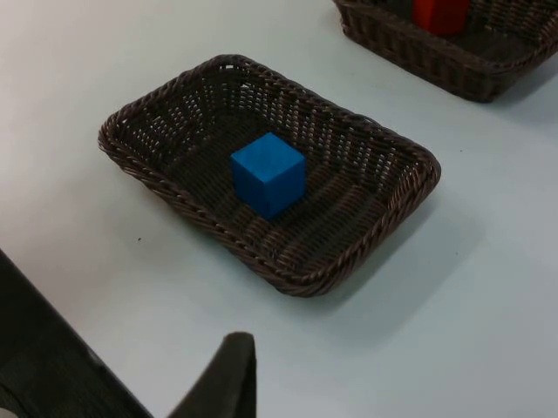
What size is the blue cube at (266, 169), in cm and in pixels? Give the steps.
Physical span ≈ 6.8 cm
Edges: (250, 143), (289, 206)
Apparent span = √((289 − 250)² + (206 − 143)²) = 74 px
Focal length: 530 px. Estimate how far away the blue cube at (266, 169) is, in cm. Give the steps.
Distance from the camera = focal length × physical span / apparent span = 530 × 6.8 / 74 = 48.7 cm
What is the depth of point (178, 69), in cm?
68.6
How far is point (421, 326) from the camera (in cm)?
42.9
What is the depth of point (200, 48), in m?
0.716
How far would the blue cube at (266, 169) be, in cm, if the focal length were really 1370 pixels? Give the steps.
Distance from the camera = focal length × physical span / apparent span = 1370 × 6.8 / 74 = 125.9 cm
